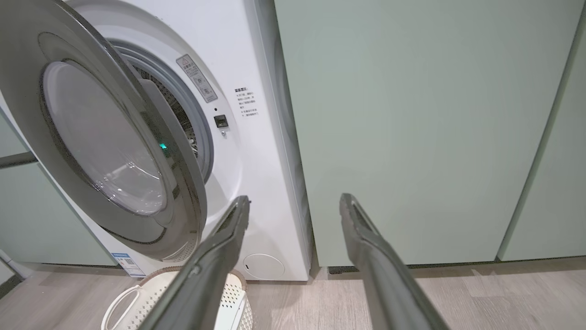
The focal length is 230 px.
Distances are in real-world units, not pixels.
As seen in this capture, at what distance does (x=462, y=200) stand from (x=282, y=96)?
395 millimetres

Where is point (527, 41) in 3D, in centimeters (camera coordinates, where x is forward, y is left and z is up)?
(29.4, -33.2, 17.5)

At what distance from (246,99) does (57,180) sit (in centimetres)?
48.7

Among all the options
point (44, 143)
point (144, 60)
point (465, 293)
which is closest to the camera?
point (144, 60)

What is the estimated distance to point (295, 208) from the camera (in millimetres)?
489

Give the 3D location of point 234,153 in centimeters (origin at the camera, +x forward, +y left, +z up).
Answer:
(44.2, 11.5, 2.4)

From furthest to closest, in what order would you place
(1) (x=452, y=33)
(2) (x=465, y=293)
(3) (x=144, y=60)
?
(2) (x=465, y=293)
(3) (x=144, y=60)
(1) (x=452, y=33)

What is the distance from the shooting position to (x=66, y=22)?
0.750 feet

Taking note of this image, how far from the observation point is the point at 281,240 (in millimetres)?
527

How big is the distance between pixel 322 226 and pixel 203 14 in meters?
0.440

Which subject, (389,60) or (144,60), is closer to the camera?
(389,60)

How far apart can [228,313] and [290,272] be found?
184 millimetres

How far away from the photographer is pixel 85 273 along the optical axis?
0.825 meters

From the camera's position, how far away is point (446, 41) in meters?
0.306

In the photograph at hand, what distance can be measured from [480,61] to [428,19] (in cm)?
10.0

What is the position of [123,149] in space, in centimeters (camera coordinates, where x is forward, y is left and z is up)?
(50.4, 38.7, 3.6)

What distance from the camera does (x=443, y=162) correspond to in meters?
0.394

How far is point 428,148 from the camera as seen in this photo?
38.5cm

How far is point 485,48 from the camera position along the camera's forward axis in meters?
0.304

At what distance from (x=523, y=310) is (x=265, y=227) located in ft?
1.991

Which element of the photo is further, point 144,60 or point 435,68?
point 144,60

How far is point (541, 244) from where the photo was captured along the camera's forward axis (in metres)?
0.458

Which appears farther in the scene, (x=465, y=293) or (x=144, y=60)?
(x=465, y=293)
